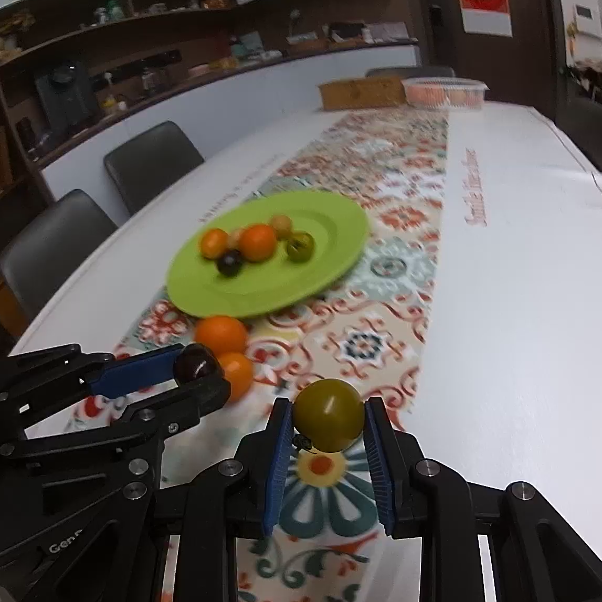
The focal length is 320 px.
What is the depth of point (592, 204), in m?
0.31
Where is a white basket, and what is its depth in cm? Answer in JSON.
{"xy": [423, 92], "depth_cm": 70.2}
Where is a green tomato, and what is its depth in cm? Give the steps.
Position in the image: (327, 411)
Opposite edges: (305, 389), (355, 439)
Size in the image = sqrt((355 - 305)^2 + (439 - 389)^2) = 71 px
Actual size ≈ 2.6 cm
Distance from the camera = focal length * actual size / size in the image = 320 * 2.6 / 71 = 11.7 cm
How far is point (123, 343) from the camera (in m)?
0.29
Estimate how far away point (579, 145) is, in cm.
131.2
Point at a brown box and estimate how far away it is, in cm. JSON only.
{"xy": [368, 92], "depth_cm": 79.1}
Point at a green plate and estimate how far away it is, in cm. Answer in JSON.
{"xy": [269, 286], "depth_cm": 28.9}
